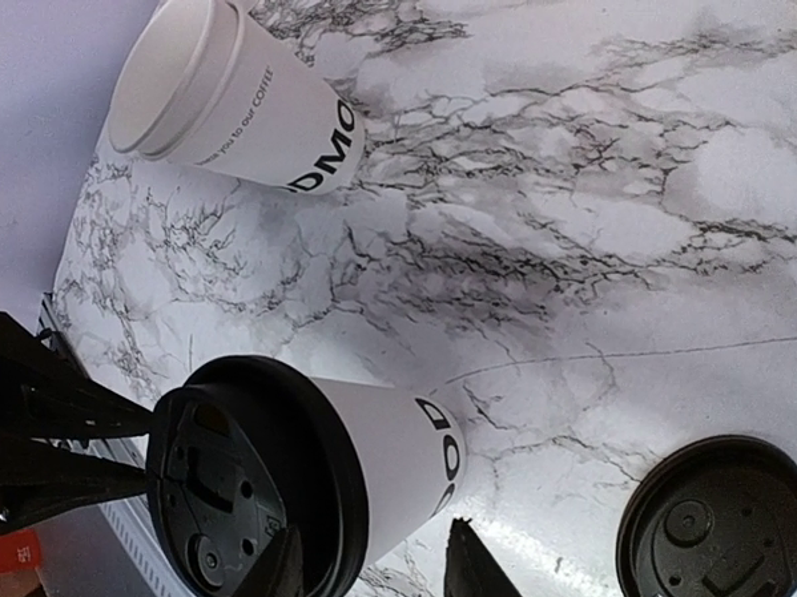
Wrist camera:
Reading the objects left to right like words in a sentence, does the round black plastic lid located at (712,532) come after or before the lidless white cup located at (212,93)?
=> after
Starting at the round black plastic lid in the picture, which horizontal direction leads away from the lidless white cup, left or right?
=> right
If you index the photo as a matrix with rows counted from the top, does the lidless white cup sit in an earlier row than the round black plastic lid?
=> yes
